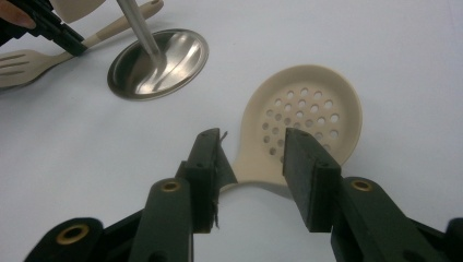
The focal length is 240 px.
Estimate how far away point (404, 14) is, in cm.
29.4
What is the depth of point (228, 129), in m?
0.246
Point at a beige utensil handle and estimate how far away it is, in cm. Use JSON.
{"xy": [118, 24], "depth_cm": 36.8}
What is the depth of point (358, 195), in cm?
6.3
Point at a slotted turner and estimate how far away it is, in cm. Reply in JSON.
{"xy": [306, 100], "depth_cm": 20.1}
